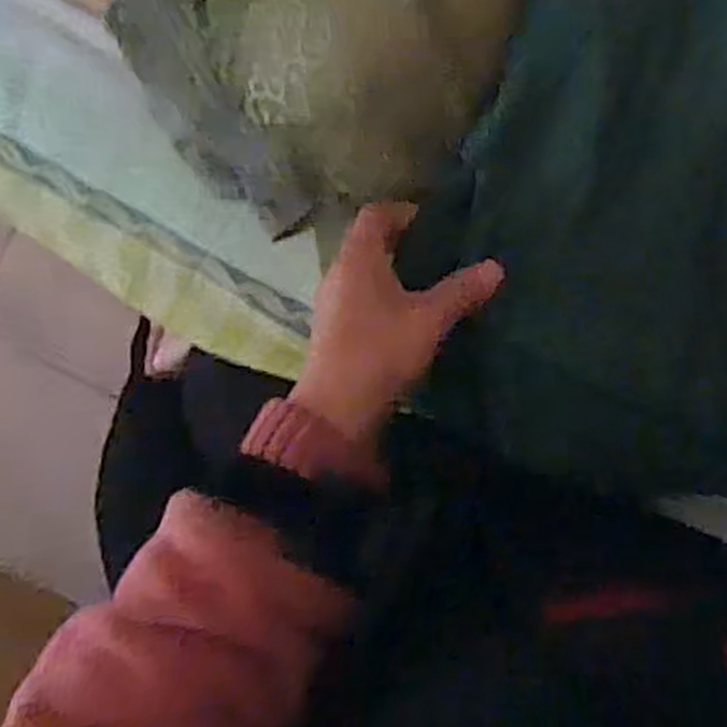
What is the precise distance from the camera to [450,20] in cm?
36.1

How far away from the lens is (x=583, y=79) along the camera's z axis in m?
0.39

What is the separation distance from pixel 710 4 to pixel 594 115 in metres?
0.08

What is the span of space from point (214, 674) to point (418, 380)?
0.459 ft

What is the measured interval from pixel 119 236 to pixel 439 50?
239 mm

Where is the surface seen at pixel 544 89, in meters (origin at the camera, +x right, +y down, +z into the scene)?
(0.088, -0.134, 0.386)

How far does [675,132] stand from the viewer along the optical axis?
0.40 m

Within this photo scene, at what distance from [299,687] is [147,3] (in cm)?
30.9

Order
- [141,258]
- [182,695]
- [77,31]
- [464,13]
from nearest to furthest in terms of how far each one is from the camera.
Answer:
[182,695]
[464,13]
[77,31]
[141,258]

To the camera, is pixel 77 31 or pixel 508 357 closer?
pixel 508 357

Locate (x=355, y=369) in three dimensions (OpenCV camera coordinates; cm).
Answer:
(-0.2, 0.1, 37.7)

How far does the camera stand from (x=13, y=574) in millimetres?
1028

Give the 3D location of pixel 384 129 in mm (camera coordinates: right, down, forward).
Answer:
(10, -111, 389)

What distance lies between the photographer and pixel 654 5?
373mm

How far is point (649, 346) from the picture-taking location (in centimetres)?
42.4

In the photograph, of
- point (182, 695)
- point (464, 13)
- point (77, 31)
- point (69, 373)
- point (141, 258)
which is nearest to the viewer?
point (182, 695)

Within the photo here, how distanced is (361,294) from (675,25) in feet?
0.67

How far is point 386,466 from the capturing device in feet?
1.25

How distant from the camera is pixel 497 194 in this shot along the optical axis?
406 mm

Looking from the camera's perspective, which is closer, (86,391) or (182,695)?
(182,695)

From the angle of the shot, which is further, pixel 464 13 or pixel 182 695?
pixel 464 13

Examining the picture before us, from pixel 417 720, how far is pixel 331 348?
15.6 cm

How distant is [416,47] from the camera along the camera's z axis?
0.36 metres
